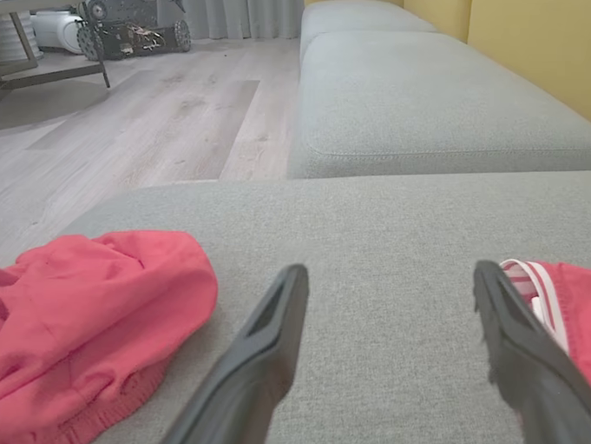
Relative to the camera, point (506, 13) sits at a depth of 1.18 m.
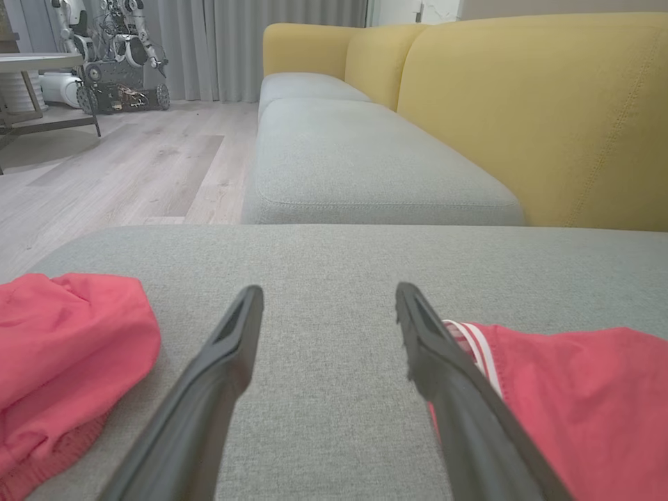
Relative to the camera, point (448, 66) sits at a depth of 1.12 m.
